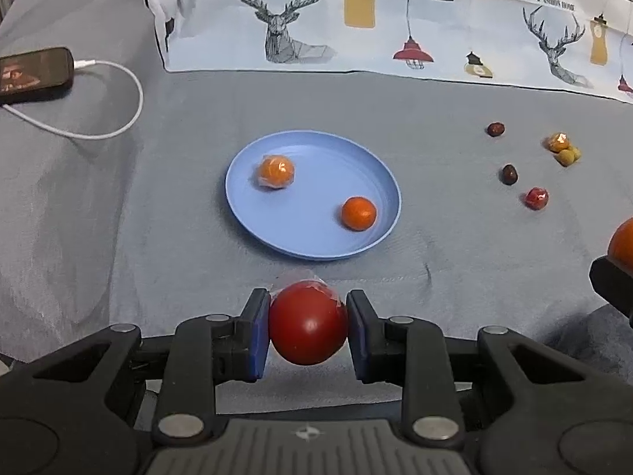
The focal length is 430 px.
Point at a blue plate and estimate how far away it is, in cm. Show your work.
Pixel: (296, 220)
Edges: (226, 195), (400, 195)
Span in the image = 400 - 226 = 174 px
Physical span ≈ 20.2 cm
Depth = focal length × physical span / span in the image = 430 × 20.2 / 174 = 49.9 cm
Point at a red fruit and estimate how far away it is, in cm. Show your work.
Pixel: (306, 315)
Edges: (280, 292), (332, 354)
Span in the image = √((332 - 280)² + (354 - 292)²) = 81 px
Physical span ≈ 2.5 cm
Depth = focal length × physical span / span in the image = 430 × 2.5 / 81 = 13.3 cm
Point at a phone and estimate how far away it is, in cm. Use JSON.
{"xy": [37, 75], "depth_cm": 33.9}
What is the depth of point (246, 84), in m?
0.68
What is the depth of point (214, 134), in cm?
57.8
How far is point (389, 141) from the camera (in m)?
0.61
